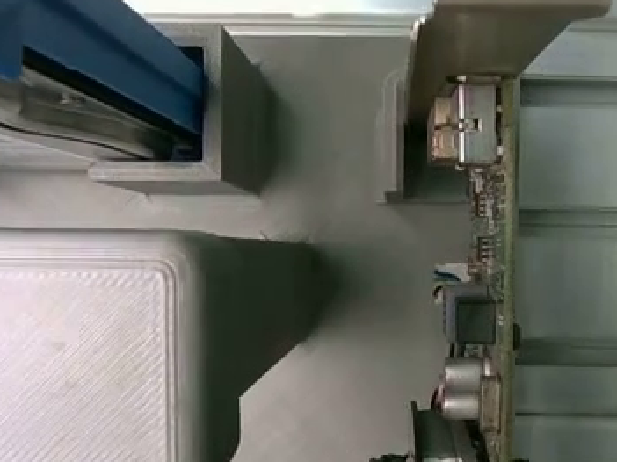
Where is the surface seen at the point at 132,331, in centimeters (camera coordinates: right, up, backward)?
(-1.7, -1.0, -7.0)

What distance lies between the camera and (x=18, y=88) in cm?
11.2

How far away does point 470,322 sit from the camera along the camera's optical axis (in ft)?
0.414

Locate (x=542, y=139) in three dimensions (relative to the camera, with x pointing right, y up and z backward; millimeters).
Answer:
(70, 28, -204)

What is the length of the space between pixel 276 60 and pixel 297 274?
2.66 inches

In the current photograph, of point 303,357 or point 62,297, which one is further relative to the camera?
point 303,357

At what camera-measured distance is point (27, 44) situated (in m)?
0.098

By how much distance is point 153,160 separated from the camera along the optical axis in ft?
0.579

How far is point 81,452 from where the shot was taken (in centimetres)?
7.0

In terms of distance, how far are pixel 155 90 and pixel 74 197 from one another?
0.277 ft

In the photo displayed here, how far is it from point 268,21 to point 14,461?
17.0 centimetres

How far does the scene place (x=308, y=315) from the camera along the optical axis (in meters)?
0.202

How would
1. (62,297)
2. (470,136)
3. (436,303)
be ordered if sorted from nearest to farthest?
(62,297) < (470,136) < (436,303)

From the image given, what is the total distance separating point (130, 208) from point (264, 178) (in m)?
0.042

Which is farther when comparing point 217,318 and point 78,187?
point 78,187

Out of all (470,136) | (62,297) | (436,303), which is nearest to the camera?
(62,297)

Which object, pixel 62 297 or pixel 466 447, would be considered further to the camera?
pixel 466 447

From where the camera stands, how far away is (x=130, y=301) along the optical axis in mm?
70

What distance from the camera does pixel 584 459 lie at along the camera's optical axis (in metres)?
0.200

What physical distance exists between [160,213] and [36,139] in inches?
2.87

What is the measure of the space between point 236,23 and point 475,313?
0.132 metres

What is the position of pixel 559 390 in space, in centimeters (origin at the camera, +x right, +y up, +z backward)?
(7.7, -4.9, -20.2)

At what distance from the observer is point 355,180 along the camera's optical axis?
0.207m
